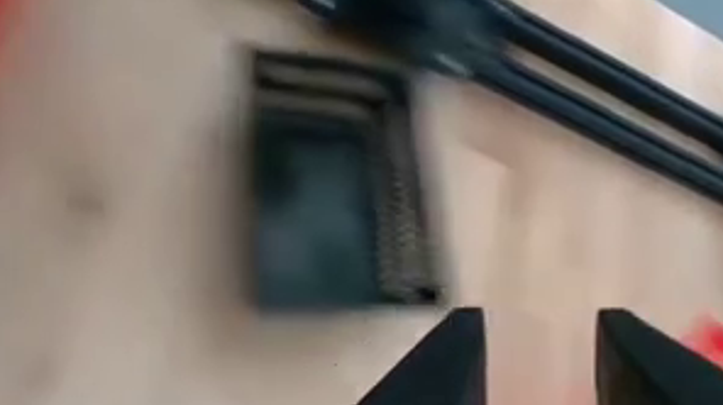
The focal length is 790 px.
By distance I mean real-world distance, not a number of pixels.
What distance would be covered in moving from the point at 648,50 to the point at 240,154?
40.0 cm

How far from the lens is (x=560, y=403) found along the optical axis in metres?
0.50

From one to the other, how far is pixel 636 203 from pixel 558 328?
141 millimetres

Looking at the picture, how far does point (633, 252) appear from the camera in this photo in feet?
1.90

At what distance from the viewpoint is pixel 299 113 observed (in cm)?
49.5

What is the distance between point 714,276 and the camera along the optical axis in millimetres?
607

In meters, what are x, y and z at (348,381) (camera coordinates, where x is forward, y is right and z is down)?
(0.449, -0.006, 0.101)

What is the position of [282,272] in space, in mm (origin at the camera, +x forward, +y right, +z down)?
(455, -43, 39)

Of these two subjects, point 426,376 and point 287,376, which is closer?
point 426,376

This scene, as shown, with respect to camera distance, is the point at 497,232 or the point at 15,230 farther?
the point at 497,232

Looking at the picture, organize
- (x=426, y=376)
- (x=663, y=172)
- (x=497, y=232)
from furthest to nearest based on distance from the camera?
(x=663, y=172) → (x=497, y=232) → (x=426, y=376)

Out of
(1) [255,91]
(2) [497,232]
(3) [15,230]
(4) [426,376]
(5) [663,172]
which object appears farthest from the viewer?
(5) [663,172]

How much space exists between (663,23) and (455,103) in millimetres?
273

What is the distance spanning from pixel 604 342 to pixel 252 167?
388 millimetres

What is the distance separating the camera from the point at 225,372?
1.389 ft

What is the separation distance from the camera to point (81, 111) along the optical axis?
17.63 inches

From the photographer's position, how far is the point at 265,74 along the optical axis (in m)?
0.46

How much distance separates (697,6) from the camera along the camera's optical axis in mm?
2076

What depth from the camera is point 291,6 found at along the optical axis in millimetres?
536

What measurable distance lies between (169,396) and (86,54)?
19.6 cm

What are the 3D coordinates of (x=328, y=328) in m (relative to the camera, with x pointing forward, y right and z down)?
(0.457, -0.017, 0.072)

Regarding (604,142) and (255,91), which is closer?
(255,91)

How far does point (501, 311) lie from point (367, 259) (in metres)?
0.10
